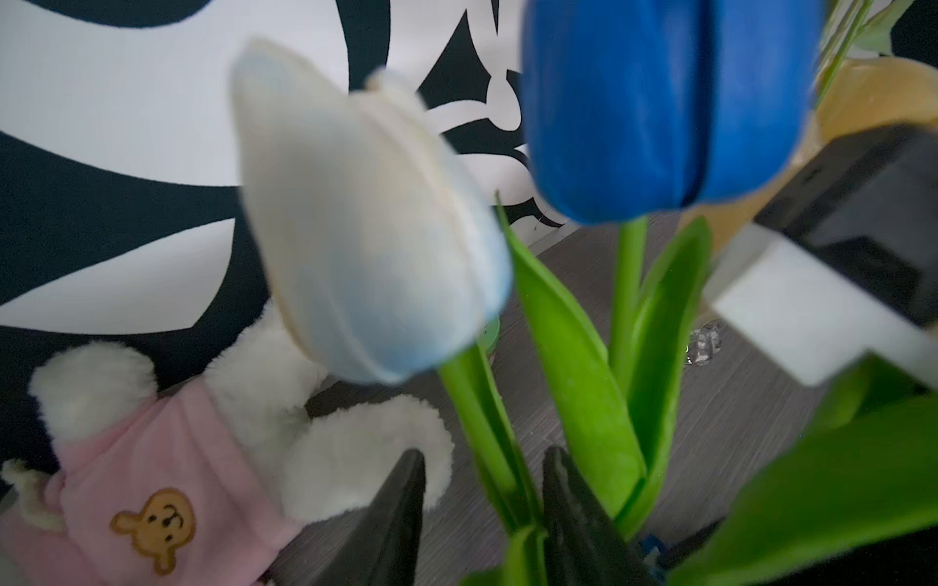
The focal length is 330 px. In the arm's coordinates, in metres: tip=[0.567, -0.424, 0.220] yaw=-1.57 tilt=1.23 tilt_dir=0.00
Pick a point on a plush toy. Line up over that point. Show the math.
Plush toy: pixel (197, 477)
Spot straight below the gripper: (479, 556)
Offset right in the picture ≈ -0.159 m
Offset up in the picture ≈ 0.024 m
Picture right, in the arm's axes = (cos(yaw), sin(yaw)) = (cos(-1.57), sin(-1.57)) = (0.001, -1.000)
Picture up, in the arm's axes = (-sin(yaw), cos(yaw)) = (1.000, 0.001)
Move = offset right × picture right + offset up × picture up = -0.159 × (0.001, -1.000) + 0.024 × (1.000, 0.001) = (0.024, 0.159) m
New position = tip + move = (0.567, -0.424) + (0.024, 0.159) = (0.591, -0.265) m
Distance to move = √(0.024² + 0.159²) = 0.161 m
Lined up before moving (within 0.02 m)? 0.161 ≥ 0.02, so no
